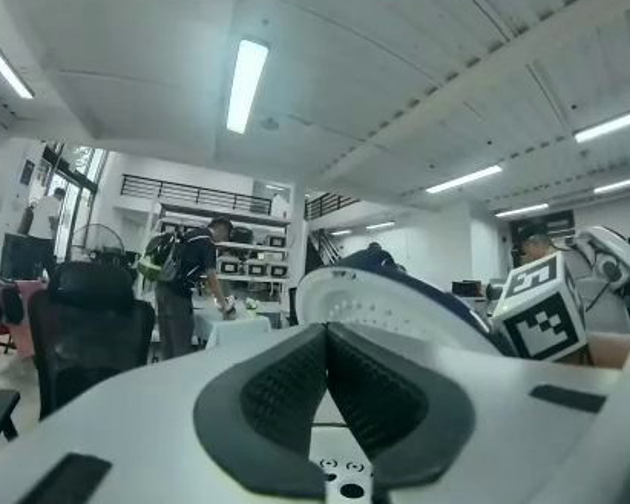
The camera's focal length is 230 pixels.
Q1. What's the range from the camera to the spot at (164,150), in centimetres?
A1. About 281.5 centimetres.

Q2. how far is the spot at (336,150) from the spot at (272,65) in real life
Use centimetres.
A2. approx 164.9 centimetres

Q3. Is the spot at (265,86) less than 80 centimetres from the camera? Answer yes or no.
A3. No

